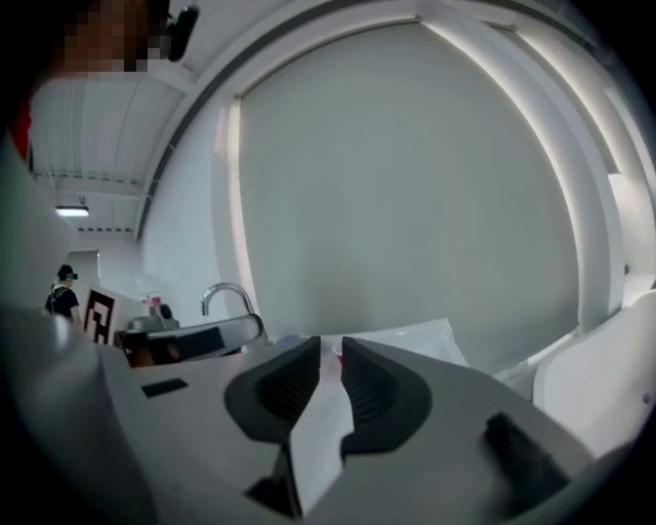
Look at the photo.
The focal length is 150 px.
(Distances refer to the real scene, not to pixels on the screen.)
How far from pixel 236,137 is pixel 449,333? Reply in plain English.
Taking depth into account, pixel 449,333 and pixel 236,137 are 144 cm apart.
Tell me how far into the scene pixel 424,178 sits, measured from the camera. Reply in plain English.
As far as I can tell, pixel 424,178 is 46 cm from the camera.
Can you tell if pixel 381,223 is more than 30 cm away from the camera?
yep
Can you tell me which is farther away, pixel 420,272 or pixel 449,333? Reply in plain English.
Of the pair pixel 420,272 and pixel 449,333, the one farther out is pixel 420,272.
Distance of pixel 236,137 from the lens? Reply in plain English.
The range from the camera to pixel 236,137 is 78 cm.
